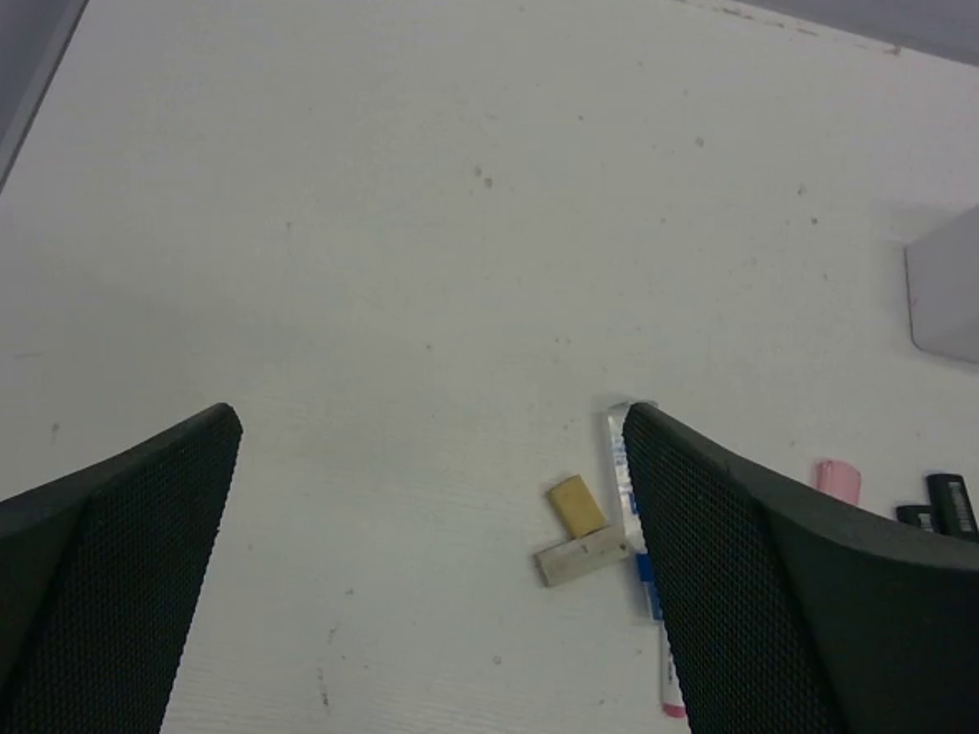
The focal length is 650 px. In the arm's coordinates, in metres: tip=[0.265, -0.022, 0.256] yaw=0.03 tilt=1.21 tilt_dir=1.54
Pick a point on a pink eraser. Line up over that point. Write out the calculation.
Pink eraser: pixel (837, 478)
Going straight down, the gripper lands at: (376, 534)
Gap right in the picture ≈ 0.301 m
Gap up in the picture ≈ 0.036 m
Picture right, in the arm's axes = (cos(yaw), sin(yaw)) = (cos(0.03), sin(0.03)) = (1.000, 0.030)
Picture up, in the arm's axes = (-sin(yaw), cos(yaw)) = (-0.030, 1.000)
Move = gap right × picture right + gap up × picture up = 0.301 × (1.000, 0.030) + 0.036 × (-0.030, 1.000) = (0.300, 0.045) m
Goal = tip + move = (0.265, -0.022) + (0.300, 0.045) = (0.565, 0.023) m
Distance to move = √(0.300² + 0.045²) = 0.303 m
Lined up before moving (within 0.02 m)? 0.303 ≥ 0.02, so no
